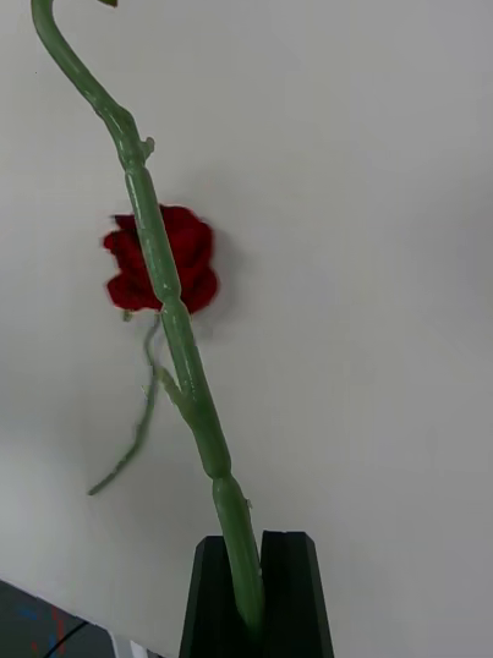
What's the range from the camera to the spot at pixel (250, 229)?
It's 36.7 cm away.
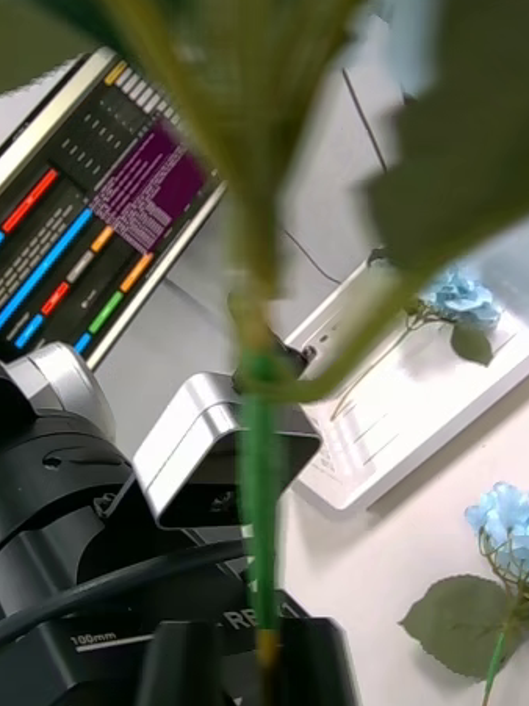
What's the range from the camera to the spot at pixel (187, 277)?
It's 234.2 cm away.
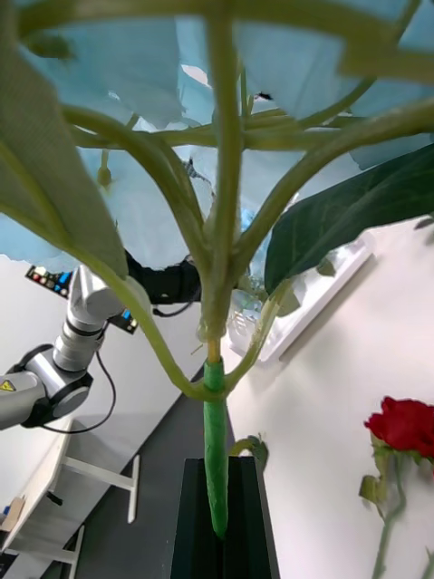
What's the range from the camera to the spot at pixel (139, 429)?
It's 308.6 cm away.
